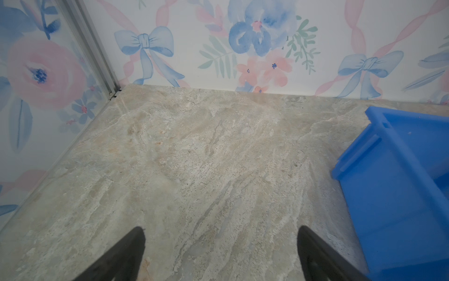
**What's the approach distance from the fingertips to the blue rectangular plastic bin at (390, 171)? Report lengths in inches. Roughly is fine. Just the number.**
3

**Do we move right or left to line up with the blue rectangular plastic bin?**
right

